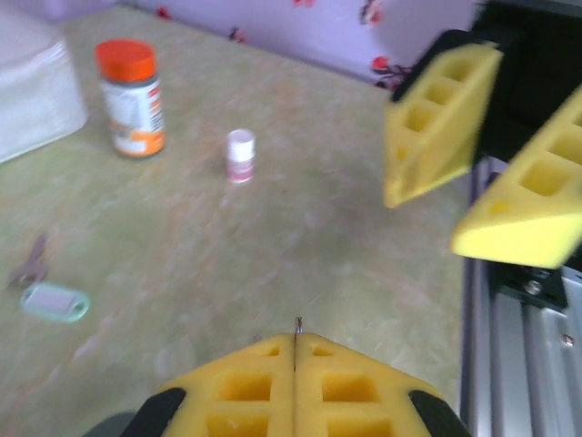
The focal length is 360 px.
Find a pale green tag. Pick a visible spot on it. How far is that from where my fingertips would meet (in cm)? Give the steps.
Where the fingertips would meet: pixel (295, 330), depth ≈ 9.5 cm
Pale green tag: pixel (55, 302), depth ≈ 26.1 cm
Ahead = object depth - fingertip depth = 26.1 - 9.5 = 16.6 cm
Right of the fingertips ≈ -17.5 cm
Down from the fingertips ≈ 3.2 cm
Total distance = sqrt(ahead^2 + right^2 + down^2) = sqrt(16.6^2 + (-17.5)^2 + 3.2^2) = 24.3 cm
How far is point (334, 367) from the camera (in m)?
0.07
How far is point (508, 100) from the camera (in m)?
0.15
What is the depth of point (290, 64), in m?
0.64
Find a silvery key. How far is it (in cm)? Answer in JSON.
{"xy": [32, 265], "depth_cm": 28.1}
